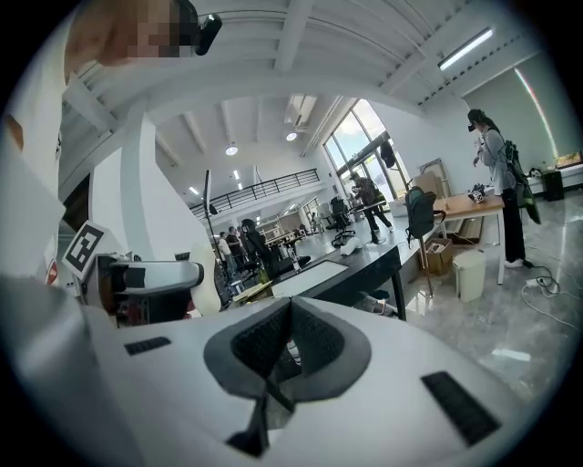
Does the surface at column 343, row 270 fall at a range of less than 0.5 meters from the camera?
no
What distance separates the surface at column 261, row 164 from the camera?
6.83 meters
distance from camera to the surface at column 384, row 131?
3.50 meters
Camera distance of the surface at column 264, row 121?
5.30 meters
